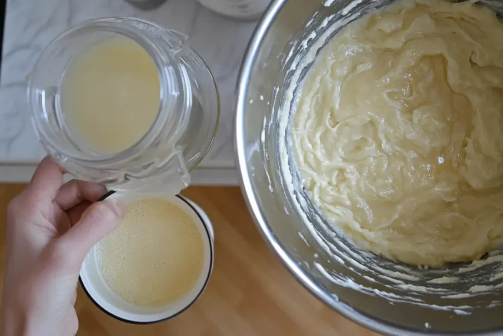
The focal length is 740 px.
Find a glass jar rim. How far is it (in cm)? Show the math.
Location: (158, 60)
Endpoints: (80, 162), (141, 19)
Size in the image = sqrt((141 - 80)^2 + (162 - 19)^2) = 155 px
Actual size ≈ 8.7 cm
Depth = focal length * actual size / size in the image = 740 * 8.7 / 155 = 41.5 cm
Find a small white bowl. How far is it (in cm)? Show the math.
Location: (139, 312)
Endpoints: (101, 310), (209, 218)
Size in the image = sqrt((209 - 101)^2 + (310 - 218)^2) = 142 px
Actual size ≈ 10.0 cm
Depth = focal length * actual size / size in the image = 740 * 10.0 / 142 = 52.1 cm
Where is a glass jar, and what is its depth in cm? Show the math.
Location: (167, 127)
Endpoints: (29, 76), (214, 136)
Size in the image = sqrt((214 - 29)^2 + (136 - 76)^2) = 194 px
Actual size ≈ 11.3 cm
Depth = focal length * actual size / size in the image = 740 * 11.3 / 194 = 43.1 cm
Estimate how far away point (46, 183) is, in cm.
48.3
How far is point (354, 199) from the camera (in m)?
0.51
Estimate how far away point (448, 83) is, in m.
0.52
